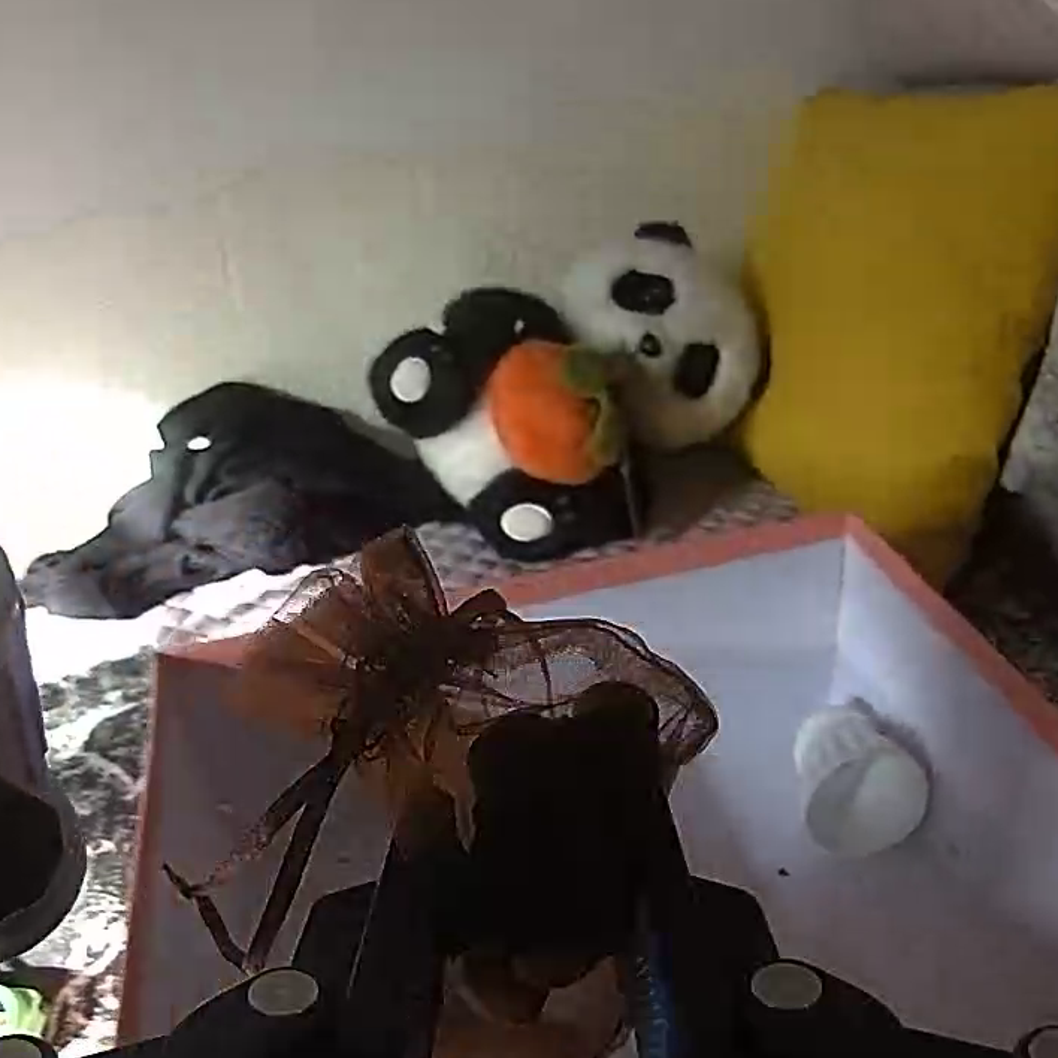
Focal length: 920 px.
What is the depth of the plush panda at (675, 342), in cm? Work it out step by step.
Real span ≈ 17.0 cm
Edge pixels: (620, 242), (724, 430)
Span in pixels = √((724 − 620)² + (430 − 242)²) = 215 px
Distance = focal length × real span ÷ span in pixels = 920 × 17.0 ÷ 215 = 72.7 cm
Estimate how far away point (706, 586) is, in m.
0.406
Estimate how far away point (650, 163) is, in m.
0.758
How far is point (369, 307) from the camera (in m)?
0.759
